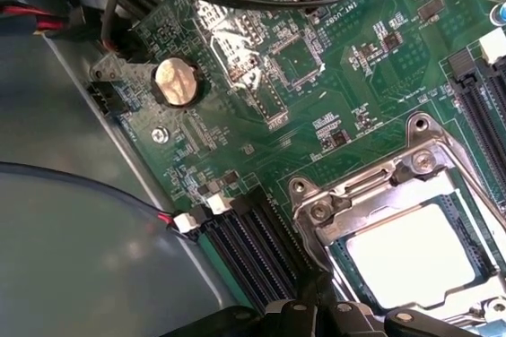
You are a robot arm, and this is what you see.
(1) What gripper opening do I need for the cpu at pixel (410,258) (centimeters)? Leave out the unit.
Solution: 4.3
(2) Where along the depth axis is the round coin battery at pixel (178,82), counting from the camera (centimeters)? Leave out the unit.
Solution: 15.2
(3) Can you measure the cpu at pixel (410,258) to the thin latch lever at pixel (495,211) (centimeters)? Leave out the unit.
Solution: 3.9
